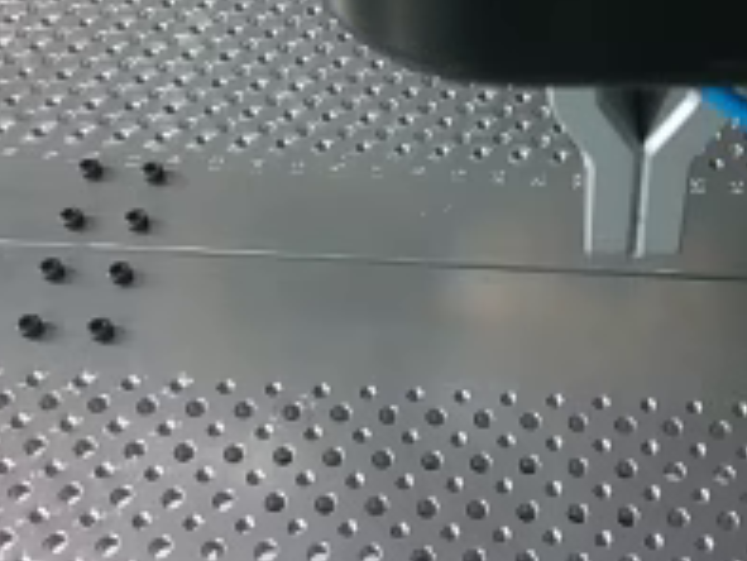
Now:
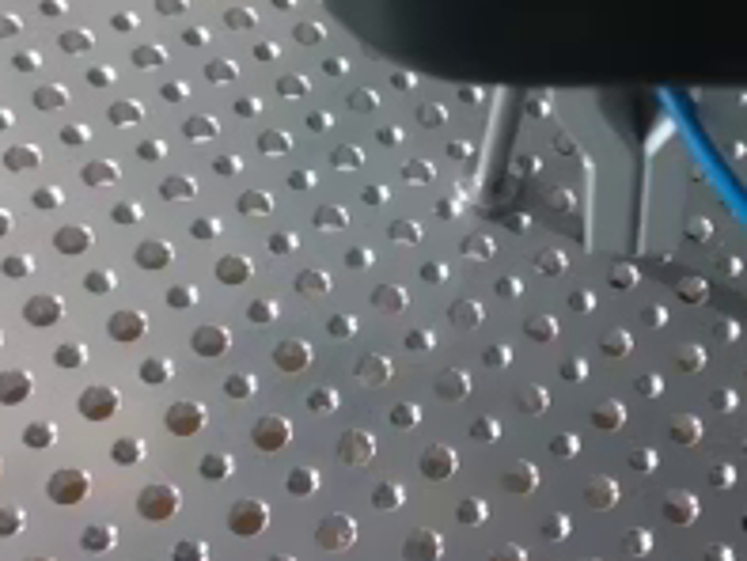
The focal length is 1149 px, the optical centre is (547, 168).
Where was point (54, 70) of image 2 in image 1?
out of view
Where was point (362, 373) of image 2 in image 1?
out of view
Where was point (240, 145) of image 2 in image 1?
out of view
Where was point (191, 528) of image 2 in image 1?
out of view
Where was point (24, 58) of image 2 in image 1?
out of view
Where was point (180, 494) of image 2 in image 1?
out of view
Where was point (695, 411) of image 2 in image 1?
out of view
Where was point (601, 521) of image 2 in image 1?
out of view
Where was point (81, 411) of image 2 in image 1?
out of view
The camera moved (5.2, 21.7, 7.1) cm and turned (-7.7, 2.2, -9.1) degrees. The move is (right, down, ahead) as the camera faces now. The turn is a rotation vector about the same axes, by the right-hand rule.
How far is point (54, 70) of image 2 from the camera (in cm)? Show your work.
Match in image 1: out of view, so can't triangulate
Estimated depth ≈ 31.7 cm
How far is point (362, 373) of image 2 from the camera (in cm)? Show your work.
Match in image 1: out of view, so can't triangulate
Estimated depth ≈ 28.7 cm
